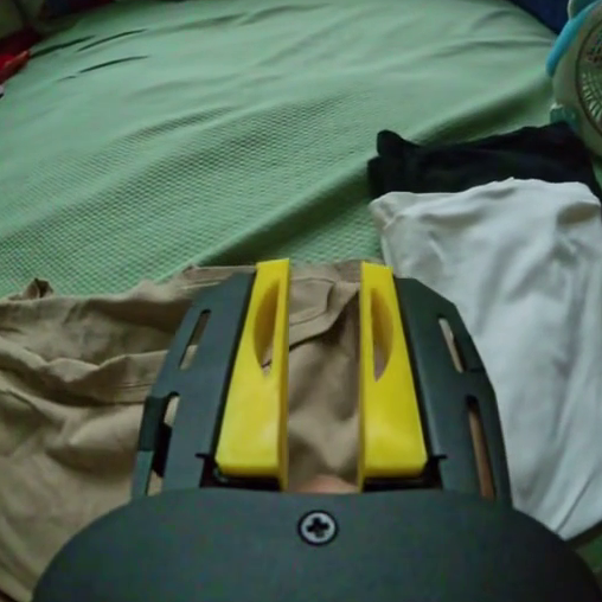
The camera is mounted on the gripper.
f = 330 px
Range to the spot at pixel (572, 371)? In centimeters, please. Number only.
23.6

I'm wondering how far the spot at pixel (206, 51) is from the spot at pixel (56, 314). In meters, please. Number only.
0.661

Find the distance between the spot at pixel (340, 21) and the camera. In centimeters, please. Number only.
67.2

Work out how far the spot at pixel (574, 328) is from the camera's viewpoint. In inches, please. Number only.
9.7

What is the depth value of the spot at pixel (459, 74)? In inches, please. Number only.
20.4

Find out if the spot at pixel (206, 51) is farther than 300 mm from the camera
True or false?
true

